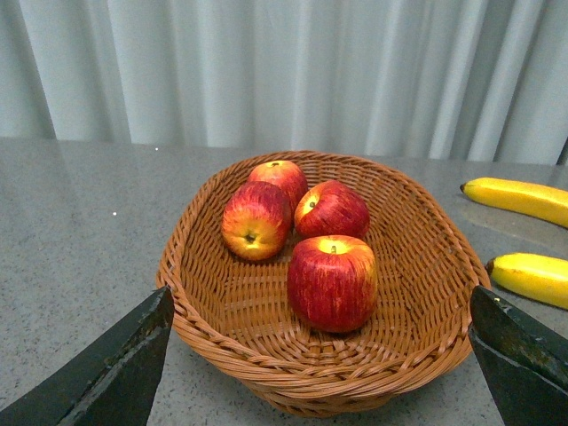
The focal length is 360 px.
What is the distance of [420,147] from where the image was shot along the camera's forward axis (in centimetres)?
67.2

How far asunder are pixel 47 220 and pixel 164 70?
0.35 m

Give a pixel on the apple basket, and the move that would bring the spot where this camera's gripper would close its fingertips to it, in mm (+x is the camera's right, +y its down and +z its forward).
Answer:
[426,267], offset (114, 21, 202)

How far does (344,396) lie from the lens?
0.17 m

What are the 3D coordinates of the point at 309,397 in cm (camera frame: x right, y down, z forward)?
(1.2, 8.4, 16.5)

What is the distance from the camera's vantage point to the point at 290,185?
36.4 cm

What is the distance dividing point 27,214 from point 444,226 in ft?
1.54

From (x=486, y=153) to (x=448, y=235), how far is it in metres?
0.45

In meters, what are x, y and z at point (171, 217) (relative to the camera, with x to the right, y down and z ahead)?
(-0.137, 0.000, 0.433)

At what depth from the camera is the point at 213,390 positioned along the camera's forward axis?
235 millimetres

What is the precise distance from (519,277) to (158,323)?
1.107ft

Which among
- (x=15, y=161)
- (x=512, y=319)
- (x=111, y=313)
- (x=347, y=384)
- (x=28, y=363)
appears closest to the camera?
(x=512, y=319)

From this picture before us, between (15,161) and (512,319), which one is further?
(15,161)

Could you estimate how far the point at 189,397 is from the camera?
230 mm

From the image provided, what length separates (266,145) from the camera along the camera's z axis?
707mm

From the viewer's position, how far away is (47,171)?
0.55 metres

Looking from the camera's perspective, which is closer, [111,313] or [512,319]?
[512,319]

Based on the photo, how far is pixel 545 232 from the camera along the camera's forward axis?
43.4cm
